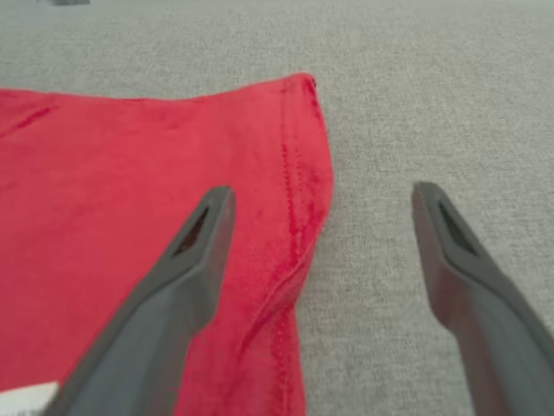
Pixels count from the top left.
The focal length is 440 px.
Along the viewing direction, how far away is the spot at pixel (245, 354)? Report lengths in meters.
Answer: 0.13 m
Range to the spot at pixel (504, 99)? Report lengths in meters.
Answer: 0.22 m
How big is the depth gap between the spot at pixel (12, 67) and the spot at pixel (86, 186)? Report lengths in meters.
Answer: 0.06 m
What depth would a depth sensor at the camera report for the spot at pixel (539, 347)? Report lengths in meters.
Answer: 0.07 m
Give an estimate of the distance between the spot at pixel (12, 67) and the spot at pixel (57, 334). Report lengths in meters.
Answer: 0.17 m
Determine whether the spot at pixel (57, 334) is positioned at a distance of less than 0.2 m from the camera. Answer yes or no.
Answer: Yes
What's the depth of the spot at pixel (440, 308) in this frame? Report lengths in meters.
Answer: 0.09 m
How far from the spot at pixel (245, 354) is the spot at pixel (539, 347)? Report lengths in meters.
Answer: 0.08 m
